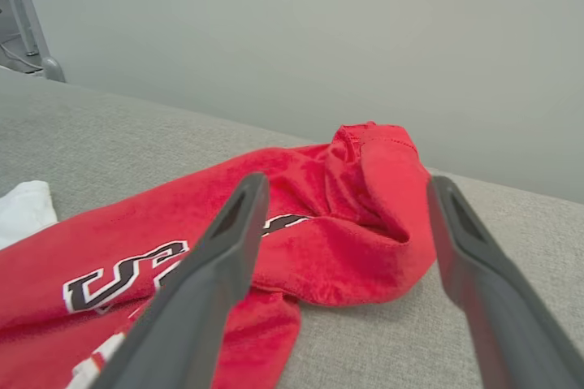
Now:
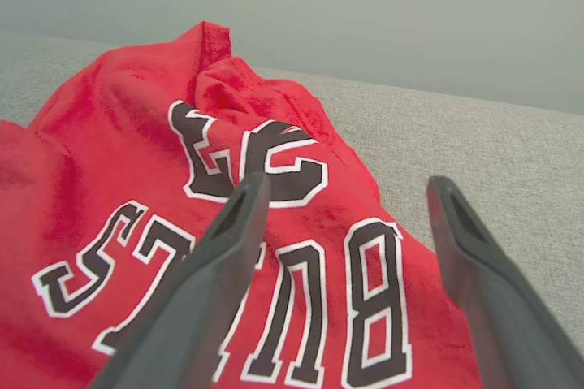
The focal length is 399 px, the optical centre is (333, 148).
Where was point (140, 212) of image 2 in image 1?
hidden
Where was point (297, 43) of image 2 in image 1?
[352, 110]
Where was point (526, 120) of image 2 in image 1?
[580, 228]
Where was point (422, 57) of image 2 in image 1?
[476, 134]
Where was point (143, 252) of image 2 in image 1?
hidden
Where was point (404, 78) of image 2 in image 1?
[455, 152]
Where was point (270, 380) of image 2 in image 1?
out of view
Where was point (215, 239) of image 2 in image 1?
on the gripper
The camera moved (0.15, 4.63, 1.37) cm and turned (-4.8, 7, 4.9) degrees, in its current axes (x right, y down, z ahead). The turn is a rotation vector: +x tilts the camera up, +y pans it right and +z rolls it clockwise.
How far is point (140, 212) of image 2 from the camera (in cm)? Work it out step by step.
Same point in image 1: hidden, so can't triangulate
Depth by eye ≈ 19.3 cm
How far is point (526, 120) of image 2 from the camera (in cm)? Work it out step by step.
Same point in image 1: (580, 228)
Lens distortion: small
With the camera's turn undone = (580, 228) rotated by (4.8, -7, -4.9) degrees = (519, 172)
Parallax in y = 172 - 120 = 52 px
Pixels from centre = 172 - 148 = 24 px
Depth = (focal length × move down - pixels from centre × move ahead) / parallax = (399 × 4.63 - 24 × 1.37) / 52 = (1847.37 - 32.88) / 52 = 1814.49 / 52 = 34.9 cm
